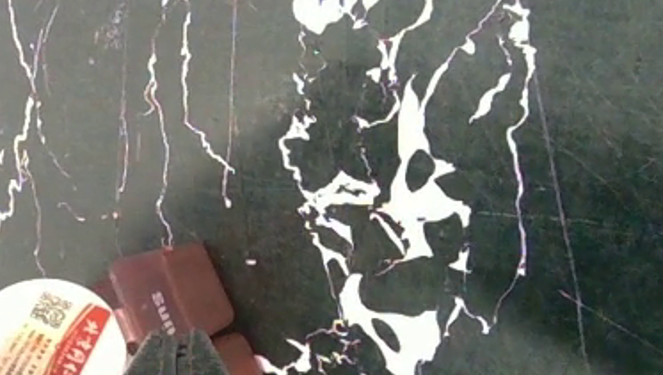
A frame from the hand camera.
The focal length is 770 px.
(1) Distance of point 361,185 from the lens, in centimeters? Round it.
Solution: Roughly 19 cm.
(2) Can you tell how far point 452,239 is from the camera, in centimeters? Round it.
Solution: Close to 18 cm.
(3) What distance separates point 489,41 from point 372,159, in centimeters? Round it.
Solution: Roughly 4 cm.
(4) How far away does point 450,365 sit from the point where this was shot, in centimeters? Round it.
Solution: It's about 19 cm away.
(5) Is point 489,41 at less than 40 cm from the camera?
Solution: yes
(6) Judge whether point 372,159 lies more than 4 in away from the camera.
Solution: yes
